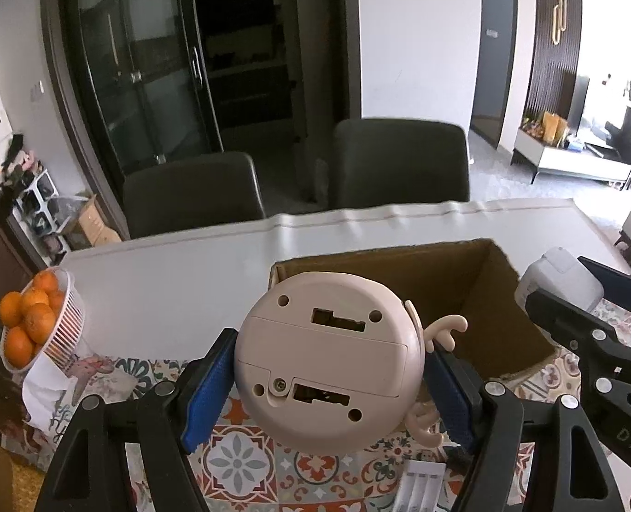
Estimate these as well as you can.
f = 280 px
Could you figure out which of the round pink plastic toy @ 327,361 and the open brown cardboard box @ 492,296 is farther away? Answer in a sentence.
In terms of distance to the camera, between the round pink plastic toy @ 327,361 and the open brown cardboard box @ 492,296 the larger belongs to the open brown cardboard box.

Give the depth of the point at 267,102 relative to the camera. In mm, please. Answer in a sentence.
In camera coordinates, the point at 267,102 has a depth of 2741 mm.

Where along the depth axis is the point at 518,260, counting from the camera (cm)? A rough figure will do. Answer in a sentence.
In this image, the depth of the point at 518,260 is roughly 43 cm.

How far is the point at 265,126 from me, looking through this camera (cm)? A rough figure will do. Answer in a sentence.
In camera coordinates, the point at 265,126 has a depth of 296 cm.

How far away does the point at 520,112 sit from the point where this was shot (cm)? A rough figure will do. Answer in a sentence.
The point at 520,112 lies at roughly 186 cm from the camera.

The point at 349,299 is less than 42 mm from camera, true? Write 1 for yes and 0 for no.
0

